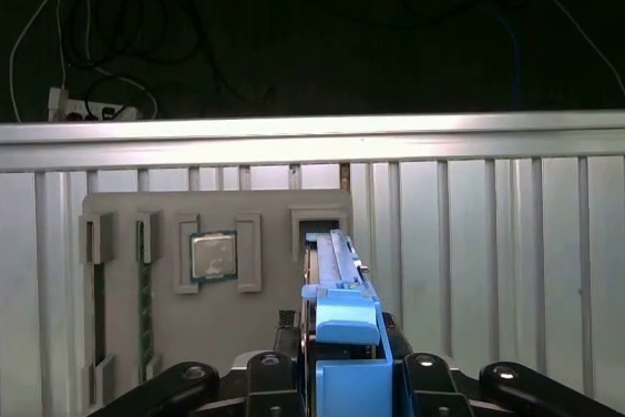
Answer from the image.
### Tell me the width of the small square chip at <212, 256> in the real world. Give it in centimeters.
Best guess: 3.5 centimeters.

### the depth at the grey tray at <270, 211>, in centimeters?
Close to 34.2 centimeters.

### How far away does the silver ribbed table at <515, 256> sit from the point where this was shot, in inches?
Maybe 14.2 inches.

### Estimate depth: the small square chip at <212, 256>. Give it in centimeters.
32.8 centimeters or so.

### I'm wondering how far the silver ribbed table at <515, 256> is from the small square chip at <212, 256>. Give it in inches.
Just about 9.6 inches.

